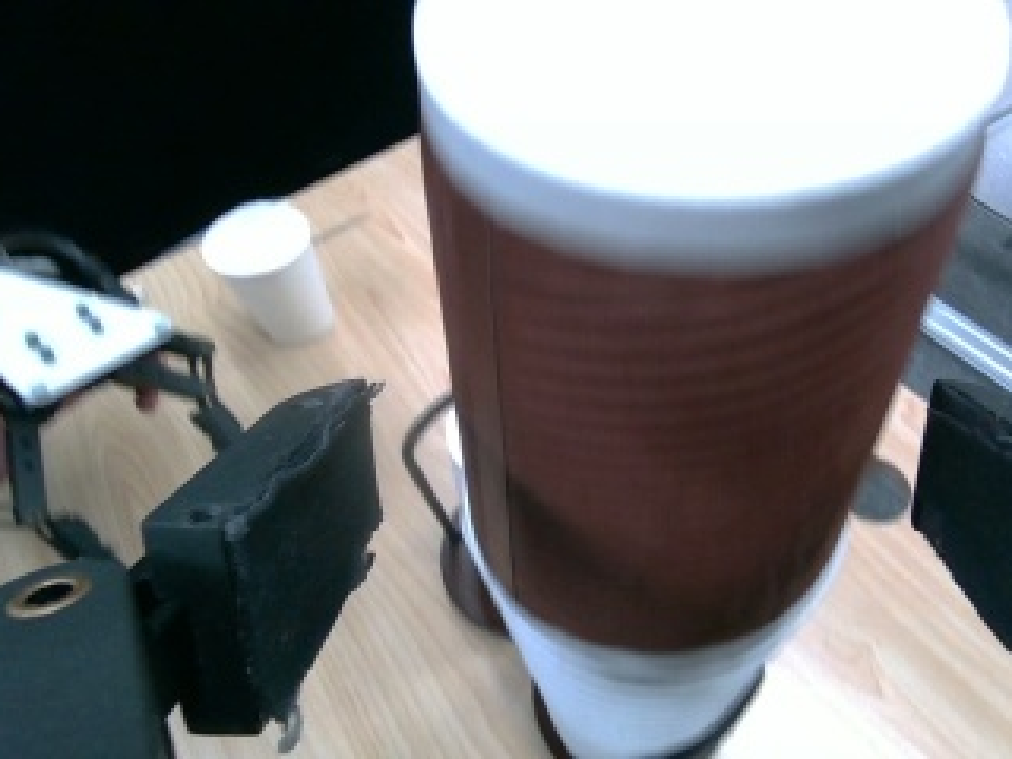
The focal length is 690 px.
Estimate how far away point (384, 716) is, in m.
0.38
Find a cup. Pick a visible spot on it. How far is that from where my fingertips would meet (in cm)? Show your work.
Where the fingertips would meet: at (643, 419), depth: about 11.2 cm
Cup: at (257, 251), depth: about 51.1 cm
Forward = object depth - fingertip depth = 51.1 - 11.2 = 39.9 cm
Right of the fingertips: about -25.6 cm
Down from the fingertips: about -10.2 cm
Straight-line distance = sqrt(forward^2 + right^2 + down^2) = sqrt(39.9^2 + (-25.6)^2 + (-10.2)^2) = 48.5 cm
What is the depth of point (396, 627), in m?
0.41
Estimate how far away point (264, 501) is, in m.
0.07
